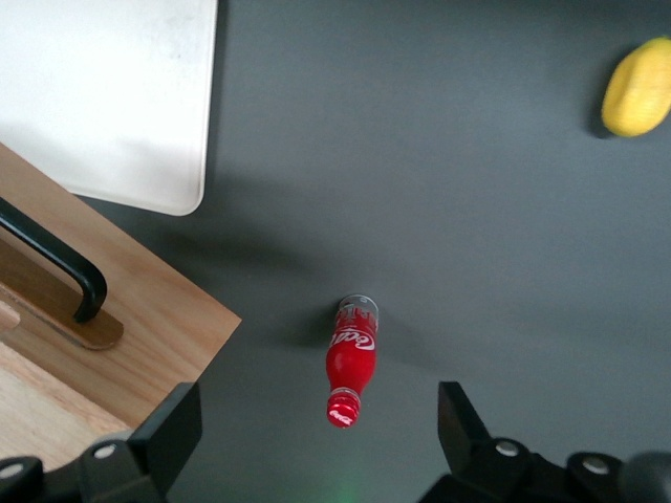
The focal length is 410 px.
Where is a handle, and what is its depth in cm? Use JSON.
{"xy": [19, 224], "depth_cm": 22.1}
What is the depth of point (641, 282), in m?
0.47
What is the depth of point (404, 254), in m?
0.49
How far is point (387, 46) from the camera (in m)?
0.41
